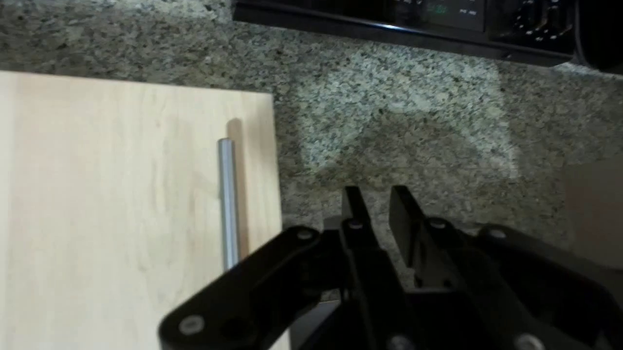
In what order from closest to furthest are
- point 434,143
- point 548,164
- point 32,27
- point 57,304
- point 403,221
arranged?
1. point 403,221
2. point 57,304
3. point 32,27
4. point 434,143
5. point 548,164

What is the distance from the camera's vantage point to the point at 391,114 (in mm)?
692

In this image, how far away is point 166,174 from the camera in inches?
10.35

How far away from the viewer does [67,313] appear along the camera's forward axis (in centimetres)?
22.5

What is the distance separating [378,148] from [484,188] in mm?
254

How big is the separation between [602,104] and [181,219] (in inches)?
43.50

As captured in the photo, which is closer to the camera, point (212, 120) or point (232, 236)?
point (232, 236)

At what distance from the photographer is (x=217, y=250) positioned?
0.263 m

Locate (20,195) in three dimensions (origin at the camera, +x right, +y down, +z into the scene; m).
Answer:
(-0.188, 0.013, 0.229)

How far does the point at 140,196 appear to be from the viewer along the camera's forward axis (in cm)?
25.3

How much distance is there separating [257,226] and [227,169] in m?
0.058

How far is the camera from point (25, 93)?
24.2 centimetres

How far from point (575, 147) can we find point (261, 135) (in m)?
0.885

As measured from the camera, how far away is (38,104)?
0.243 metres

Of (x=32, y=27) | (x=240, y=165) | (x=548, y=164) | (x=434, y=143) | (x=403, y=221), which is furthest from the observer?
(x=548, y=164)

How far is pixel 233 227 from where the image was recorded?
0.770 feet

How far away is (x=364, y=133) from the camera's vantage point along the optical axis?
2.173 feet

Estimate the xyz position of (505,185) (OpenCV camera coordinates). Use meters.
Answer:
(0.409, 0.022, 0.760)

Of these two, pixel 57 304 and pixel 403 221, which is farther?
pixel 57 304

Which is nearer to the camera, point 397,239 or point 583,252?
point 397,239

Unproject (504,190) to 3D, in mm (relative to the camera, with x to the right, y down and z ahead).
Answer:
(406, 31, 758)

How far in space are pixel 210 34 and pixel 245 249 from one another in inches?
18.25

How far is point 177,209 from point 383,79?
0.546m
